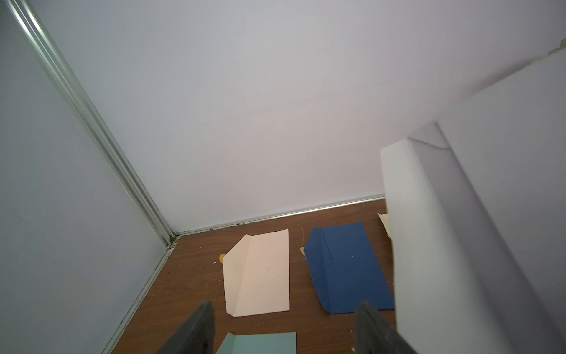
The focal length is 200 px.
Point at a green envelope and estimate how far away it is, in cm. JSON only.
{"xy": [280, 343], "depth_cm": 32.8}
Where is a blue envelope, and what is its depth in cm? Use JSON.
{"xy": [348, 279], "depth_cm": 39.1}
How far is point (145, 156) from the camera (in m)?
0.578
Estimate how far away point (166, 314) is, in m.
0.425
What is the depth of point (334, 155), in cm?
55.1
